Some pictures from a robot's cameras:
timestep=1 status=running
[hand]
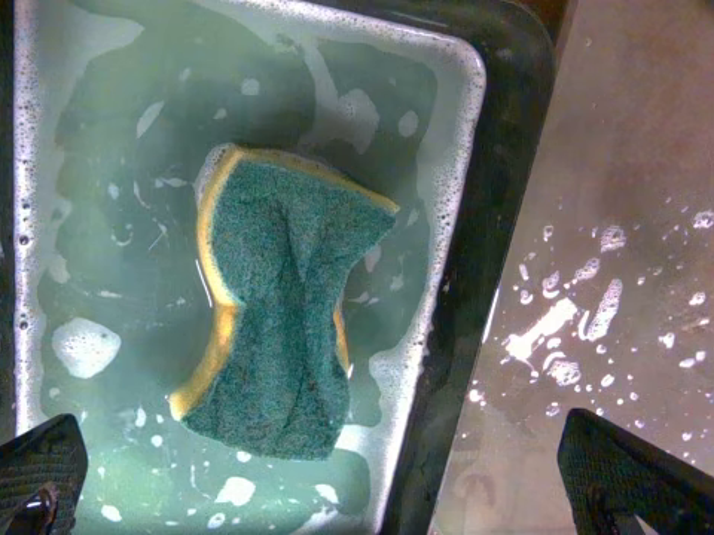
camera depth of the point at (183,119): 17.9 cm
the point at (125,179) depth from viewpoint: 18.0 cm
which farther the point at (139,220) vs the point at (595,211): the point at (595,211)
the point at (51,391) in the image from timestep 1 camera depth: 19.5 cm
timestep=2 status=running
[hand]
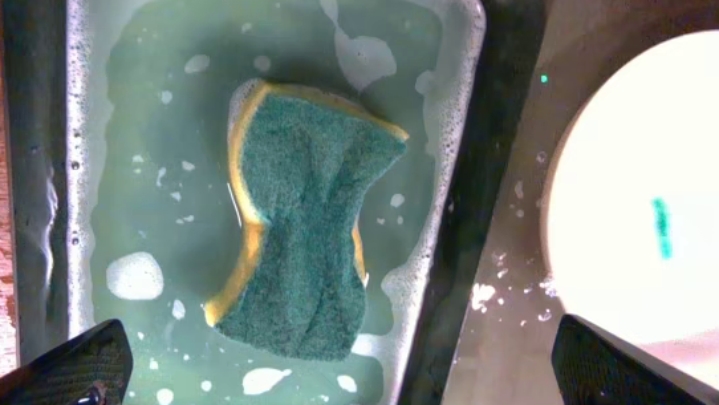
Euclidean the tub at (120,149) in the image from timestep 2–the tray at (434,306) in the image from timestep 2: 17.5 cm
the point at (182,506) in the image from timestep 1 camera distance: 22.8 cm
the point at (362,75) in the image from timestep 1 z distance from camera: 19.1 cm
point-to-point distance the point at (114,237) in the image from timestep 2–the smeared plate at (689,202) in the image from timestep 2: 31.1 cm
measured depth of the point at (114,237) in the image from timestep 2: 19.3 cm
